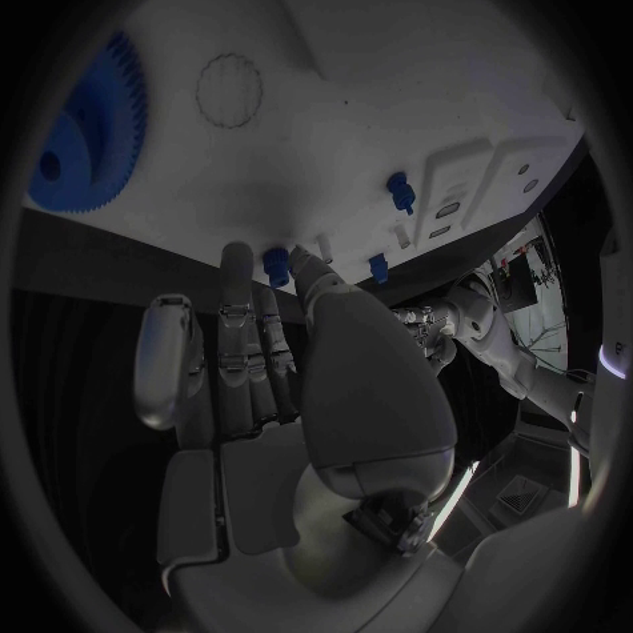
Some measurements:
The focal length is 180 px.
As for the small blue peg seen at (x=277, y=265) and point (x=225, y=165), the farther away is the small blue peg seen at (x=277, y=265).
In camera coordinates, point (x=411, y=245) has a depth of 192 mm.
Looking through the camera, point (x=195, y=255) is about 105 mm away.
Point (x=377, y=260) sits 193 mm from the camera.
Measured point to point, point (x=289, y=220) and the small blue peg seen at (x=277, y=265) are 31 mm apart.
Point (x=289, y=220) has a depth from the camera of 109 mm.
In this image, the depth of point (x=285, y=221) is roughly 110 mm.
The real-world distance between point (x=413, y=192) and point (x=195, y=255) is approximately 149 mm.
